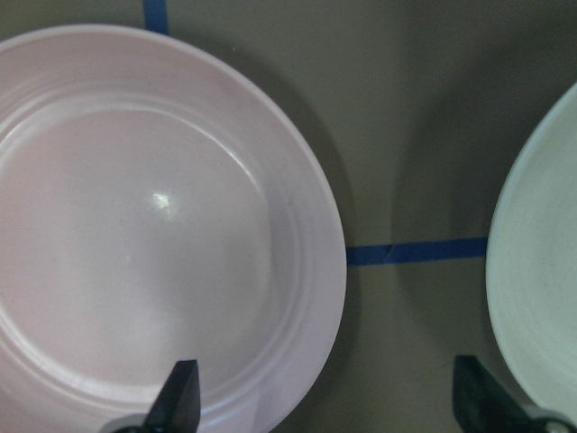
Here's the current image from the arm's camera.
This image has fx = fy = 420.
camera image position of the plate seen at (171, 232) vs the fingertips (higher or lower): Higher
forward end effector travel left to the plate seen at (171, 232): 0.046 metres
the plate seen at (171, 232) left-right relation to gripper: Left
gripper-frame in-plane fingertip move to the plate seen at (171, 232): Left 0.070 metres and up 0.046 metres
